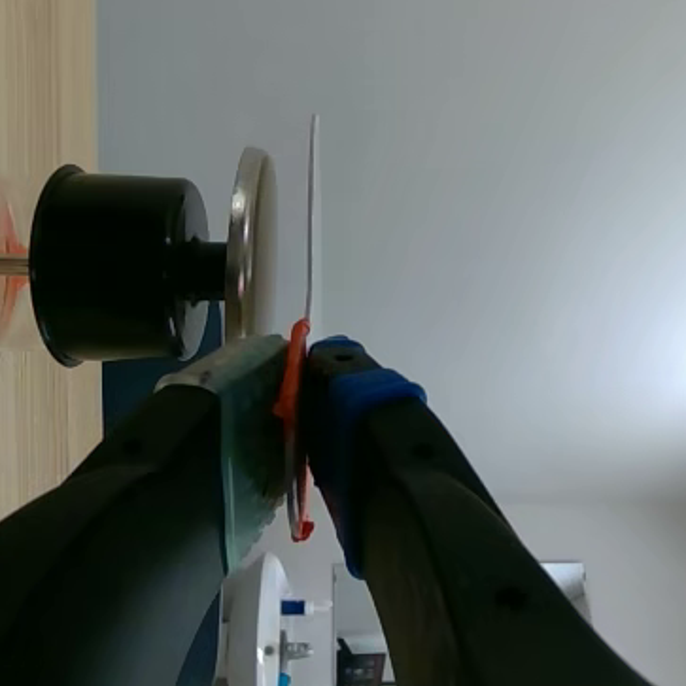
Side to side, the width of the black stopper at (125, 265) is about 36 millimetres.
